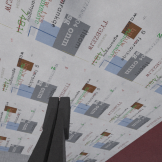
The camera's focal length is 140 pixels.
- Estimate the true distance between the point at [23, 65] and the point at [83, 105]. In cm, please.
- 20.2 cm
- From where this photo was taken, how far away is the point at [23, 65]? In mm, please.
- 314 mm
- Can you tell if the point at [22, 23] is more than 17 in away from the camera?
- No
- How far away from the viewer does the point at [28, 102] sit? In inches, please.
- 15.3 in
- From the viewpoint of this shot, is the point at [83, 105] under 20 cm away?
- No
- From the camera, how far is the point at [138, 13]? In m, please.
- 0.263 m
